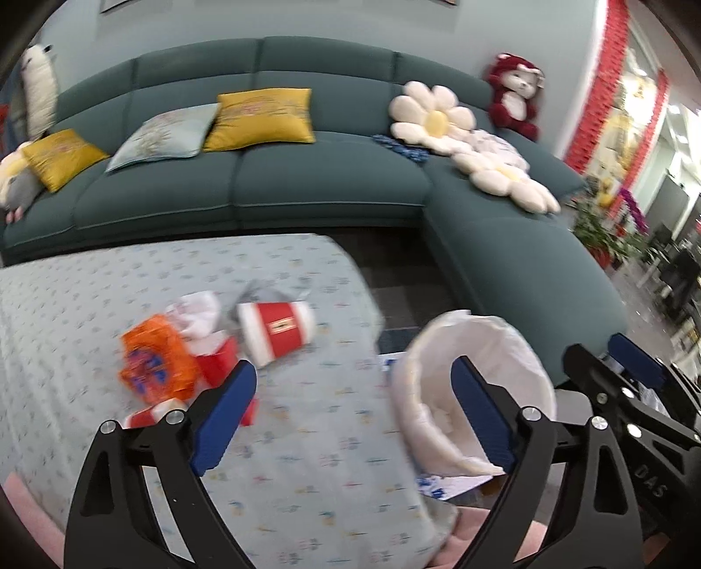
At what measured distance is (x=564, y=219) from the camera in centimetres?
140.9

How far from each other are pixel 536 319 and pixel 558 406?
259mm

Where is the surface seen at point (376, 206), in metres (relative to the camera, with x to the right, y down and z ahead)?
(0.086, -0.272, 0.911)

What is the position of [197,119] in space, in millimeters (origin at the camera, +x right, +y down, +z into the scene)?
(-621, -667, 807)

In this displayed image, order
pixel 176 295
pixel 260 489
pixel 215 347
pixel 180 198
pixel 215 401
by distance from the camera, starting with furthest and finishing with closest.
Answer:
pixel 180 198 > pixel 176 295 > pixel 215 347 > pixel 260 489 > pixel 215 401

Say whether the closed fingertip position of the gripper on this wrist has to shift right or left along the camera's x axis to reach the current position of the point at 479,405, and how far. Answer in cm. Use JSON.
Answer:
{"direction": "right", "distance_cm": 4.8}

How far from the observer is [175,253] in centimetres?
42.5

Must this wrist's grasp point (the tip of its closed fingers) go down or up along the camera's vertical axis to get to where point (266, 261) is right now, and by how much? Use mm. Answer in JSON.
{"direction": "up", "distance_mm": 75}

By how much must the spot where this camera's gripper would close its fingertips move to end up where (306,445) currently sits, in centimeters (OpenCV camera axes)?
(-5.1, 14.7, 13.2)

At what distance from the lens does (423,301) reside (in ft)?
3.436

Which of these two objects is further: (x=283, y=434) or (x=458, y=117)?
(x=458, y=117)

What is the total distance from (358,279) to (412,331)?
55.2 cm

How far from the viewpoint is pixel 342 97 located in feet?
3.599

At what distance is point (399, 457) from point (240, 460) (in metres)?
0.182

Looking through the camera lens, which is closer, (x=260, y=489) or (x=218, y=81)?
(x=260, y=489)

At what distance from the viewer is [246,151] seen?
87.6cm

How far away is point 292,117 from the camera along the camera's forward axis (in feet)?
2.874

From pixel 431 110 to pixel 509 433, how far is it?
4.941 feet

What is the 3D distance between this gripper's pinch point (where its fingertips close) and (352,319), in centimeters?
26.4

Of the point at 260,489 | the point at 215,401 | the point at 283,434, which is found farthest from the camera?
the point at 283,434

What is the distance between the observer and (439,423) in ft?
1.598

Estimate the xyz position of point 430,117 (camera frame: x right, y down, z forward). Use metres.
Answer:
(0.413, -0.878, 1.176)

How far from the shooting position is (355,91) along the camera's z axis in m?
1.107

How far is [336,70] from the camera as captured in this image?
3.453 ft

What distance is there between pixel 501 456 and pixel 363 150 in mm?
1057

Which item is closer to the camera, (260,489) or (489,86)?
(260,489)

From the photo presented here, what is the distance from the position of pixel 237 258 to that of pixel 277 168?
0.485 meters
